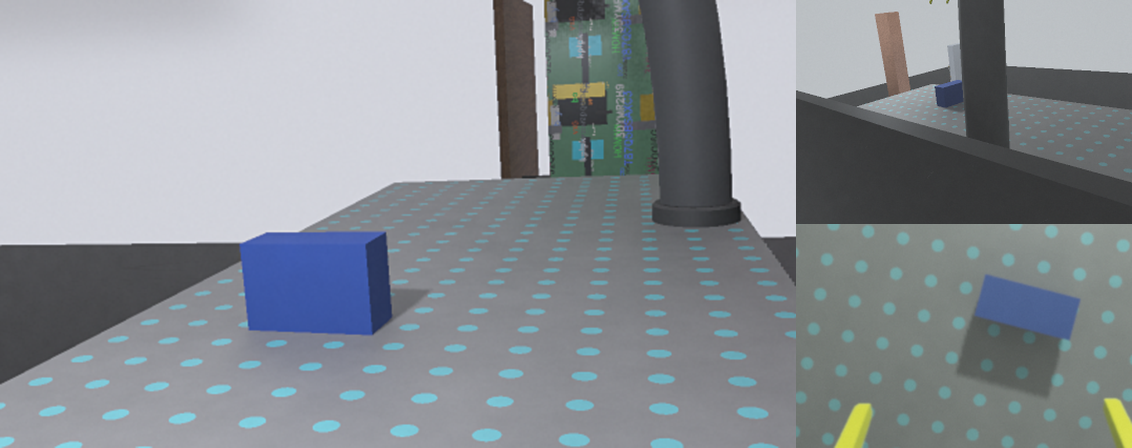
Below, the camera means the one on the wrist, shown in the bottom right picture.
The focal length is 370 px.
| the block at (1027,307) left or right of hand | Right. |
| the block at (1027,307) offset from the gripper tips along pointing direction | 21.7 centimeters. |
